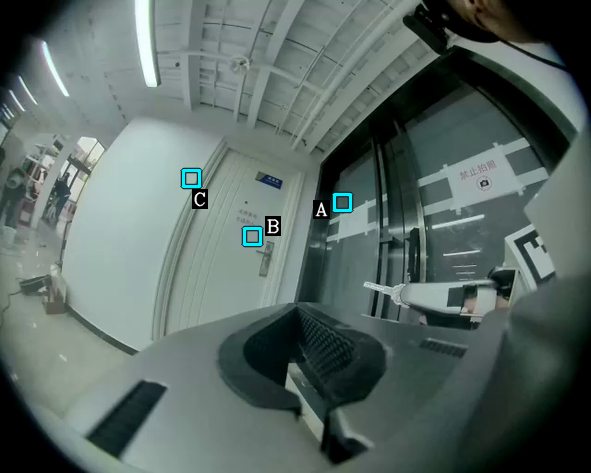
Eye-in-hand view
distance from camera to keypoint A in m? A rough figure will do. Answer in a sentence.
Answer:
From where the picture was taken, keypoint A is about 1.2m away.
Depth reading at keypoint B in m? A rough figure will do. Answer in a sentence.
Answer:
The depth of keypoint B is 1.2m.
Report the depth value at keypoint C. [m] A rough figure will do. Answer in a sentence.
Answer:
Keypoint C lies at roughly 1.1m from the camera.
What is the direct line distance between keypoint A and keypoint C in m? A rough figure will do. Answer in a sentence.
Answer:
As the crow flies, keypoint A to keypoint C is 1.4m.
